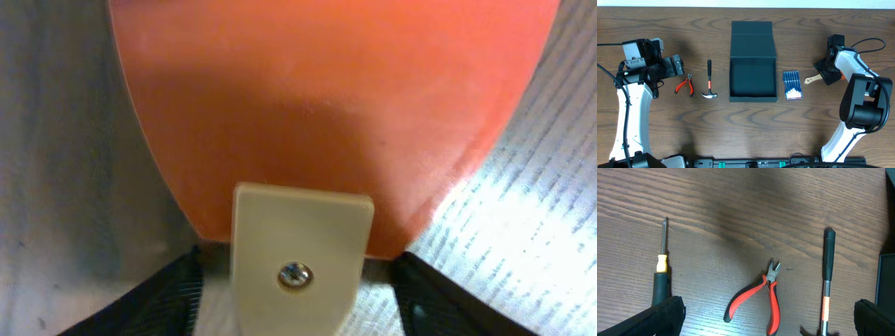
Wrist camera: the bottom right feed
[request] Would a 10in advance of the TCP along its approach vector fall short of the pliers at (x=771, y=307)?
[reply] No.
